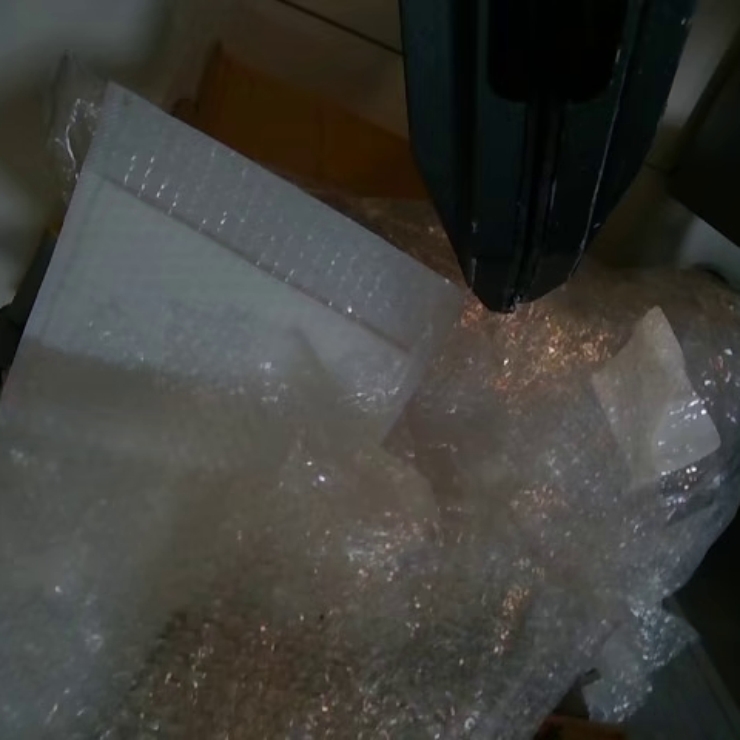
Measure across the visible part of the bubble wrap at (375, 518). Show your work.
Actual span: about 47.5 cm
Edge pixels: (3, 400), (668, 612)
Span in pixels = sqrt((668 - 3)^2 + (612 - 400)^2) = 698 px
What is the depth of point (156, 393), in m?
0.33
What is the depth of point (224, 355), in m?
0.33
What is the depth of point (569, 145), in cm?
7.0
